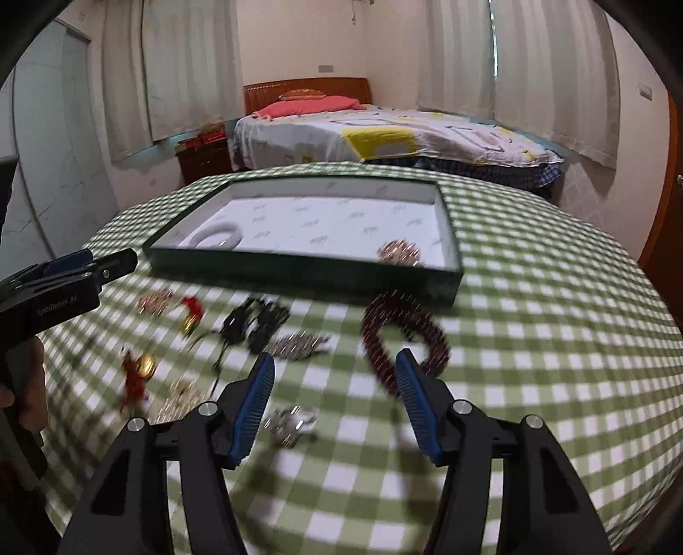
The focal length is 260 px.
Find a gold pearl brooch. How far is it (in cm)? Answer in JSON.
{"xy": [401, 252], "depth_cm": 22.3}
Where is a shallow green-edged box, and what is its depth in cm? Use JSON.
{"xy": [299, 273], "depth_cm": 20.2}
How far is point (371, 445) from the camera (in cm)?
11.9
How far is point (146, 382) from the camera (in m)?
0.149
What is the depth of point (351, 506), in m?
0.093
